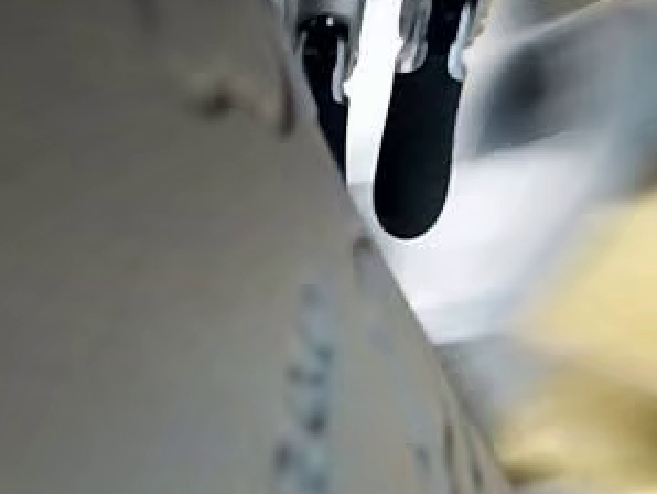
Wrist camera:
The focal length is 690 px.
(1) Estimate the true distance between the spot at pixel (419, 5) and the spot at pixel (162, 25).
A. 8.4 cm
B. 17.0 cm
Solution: A
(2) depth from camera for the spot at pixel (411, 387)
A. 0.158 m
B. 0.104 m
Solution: B
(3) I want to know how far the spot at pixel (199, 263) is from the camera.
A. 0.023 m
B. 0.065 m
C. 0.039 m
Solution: B
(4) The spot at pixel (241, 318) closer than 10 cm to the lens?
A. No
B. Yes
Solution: B
